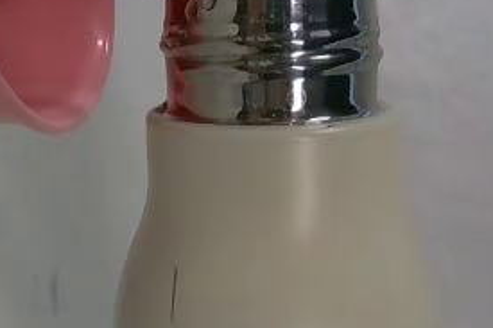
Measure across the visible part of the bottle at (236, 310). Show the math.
True span ~ 6.0 cm
Opposite edges: (118, 316), (431, 301)
Apparent span = sqrt((431 - 118)**2 + (316 - 301)**2) = 313 px
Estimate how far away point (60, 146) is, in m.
0.302
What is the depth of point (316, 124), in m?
0.116
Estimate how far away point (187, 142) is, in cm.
12.0
